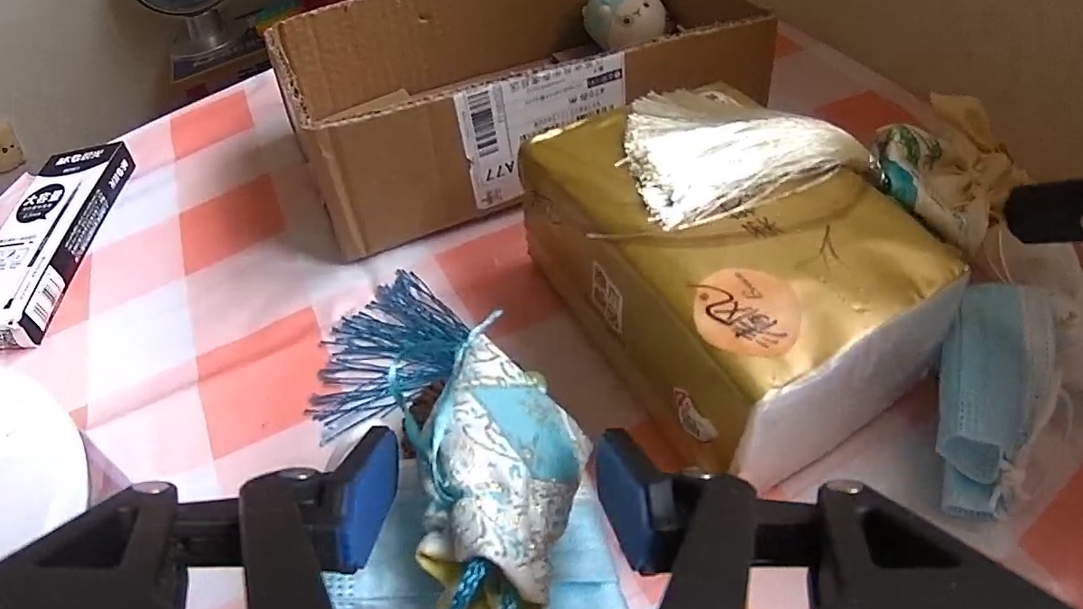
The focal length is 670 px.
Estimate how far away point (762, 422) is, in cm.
15.2
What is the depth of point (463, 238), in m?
0.290
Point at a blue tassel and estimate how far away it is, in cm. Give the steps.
Pixel: (395, 346)
Opposite edges: (314, 418), (445, 306)
Span in the image = sqrt((445 - 314)^2 + (418 - 306)^2) = 172 px
Actual span ≈ 6.6 cm
Depth = focal length * actual span / span in the image = 670 * 6.6 / 172 = 25.7 cm
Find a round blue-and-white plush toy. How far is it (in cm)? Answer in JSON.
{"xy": [626, 13], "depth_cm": 34.7}
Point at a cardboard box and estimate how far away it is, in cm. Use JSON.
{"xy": [360, 61], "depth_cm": 35.6}
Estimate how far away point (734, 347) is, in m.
0.159
